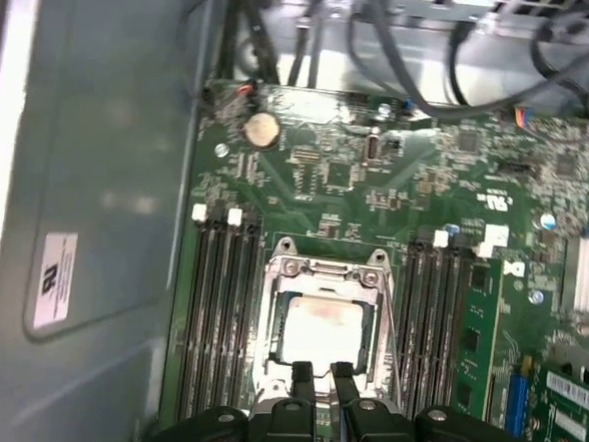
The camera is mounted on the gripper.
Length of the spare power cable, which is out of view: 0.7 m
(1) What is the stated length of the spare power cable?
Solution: The stated length of the spare power cable is 0.7 m.
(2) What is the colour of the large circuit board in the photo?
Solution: Green
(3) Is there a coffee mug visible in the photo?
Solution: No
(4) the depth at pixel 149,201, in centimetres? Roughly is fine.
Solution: 20 cm
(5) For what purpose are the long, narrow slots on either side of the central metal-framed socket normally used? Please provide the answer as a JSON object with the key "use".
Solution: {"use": "holding memory modules"}
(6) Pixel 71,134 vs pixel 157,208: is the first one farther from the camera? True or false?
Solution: false
